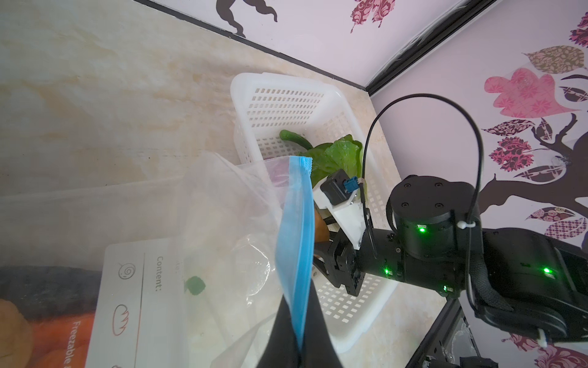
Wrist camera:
Input: In this picture, how far from the camera is the spot at (510, 344)? Answer in centimeters. Digits only.
Output: 57.1
Input: Would the spot at (280, 246) be farther from the viewpoint than the spot at (176, 100)? (yes/no)
Output: no
Input: What's the depth to the spot at (382, 253)? Answer in centimeters. Digits only.
Output: 24.6
Input: What's the spatial distance between the spot at (510, 344) and the spot at (179, 52)? Answer in centimeters. Digits only.
Output: 104.3
Input: For the spot at (179, 52) and the spot at (122, 64), which is farther from the camera?
Output: spot at (179, 52)
Input: Depth reading at the spot at (68, 96)? Answer in centimeters. Digits only.
Output: 24.0
